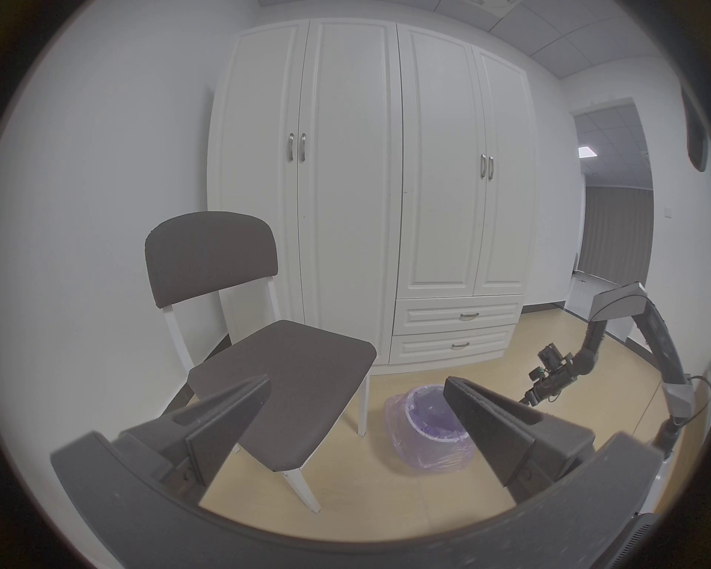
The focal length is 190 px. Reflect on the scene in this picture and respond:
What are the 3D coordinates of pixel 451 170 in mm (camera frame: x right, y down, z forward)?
(396, -472, 660)

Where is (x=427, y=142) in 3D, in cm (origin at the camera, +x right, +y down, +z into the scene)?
(28.7, -56.5, 62.1)

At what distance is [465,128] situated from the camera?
59.8 cm

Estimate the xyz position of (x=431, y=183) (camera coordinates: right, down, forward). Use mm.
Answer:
(305, -406, 676)

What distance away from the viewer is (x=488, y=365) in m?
0.971

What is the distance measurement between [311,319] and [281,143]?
0.727 meters

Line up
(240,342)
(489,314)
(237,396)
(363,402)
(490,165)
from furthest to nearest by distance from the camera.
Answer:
(489,314) > (490,165) > (363,402) > (240,342) > (237,396)

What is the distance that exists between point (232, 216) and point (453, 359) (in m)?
1.197

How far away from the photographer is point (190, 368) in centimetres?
36.7

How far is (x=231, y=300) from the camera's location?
2.511 feet

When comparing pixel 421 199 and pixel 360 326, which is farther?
pixel 360 326

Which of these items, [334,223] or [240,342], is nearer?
[240,342]

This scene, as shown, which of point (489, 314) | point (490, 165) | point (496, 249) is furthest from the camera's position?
point (489, 314)

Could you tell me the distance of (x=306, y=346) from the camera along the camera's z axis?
502 millimetres

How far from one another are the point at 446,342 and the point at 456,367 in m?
0.218

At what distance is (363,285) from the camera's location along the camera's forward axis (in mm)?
793

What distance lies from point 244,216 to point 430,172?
2.260ft

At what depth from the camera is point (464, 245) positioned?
2.513ft

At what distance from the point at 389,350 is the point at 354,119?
40.05 inches

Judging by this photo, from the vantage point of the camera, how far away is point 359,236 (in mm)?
728

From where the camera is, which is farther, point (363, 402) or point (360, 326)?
point (360, 326)

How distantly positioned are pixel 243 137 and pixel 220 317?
3.128ft

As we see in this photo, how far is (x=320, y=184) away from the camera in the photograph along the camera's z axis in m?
0.656
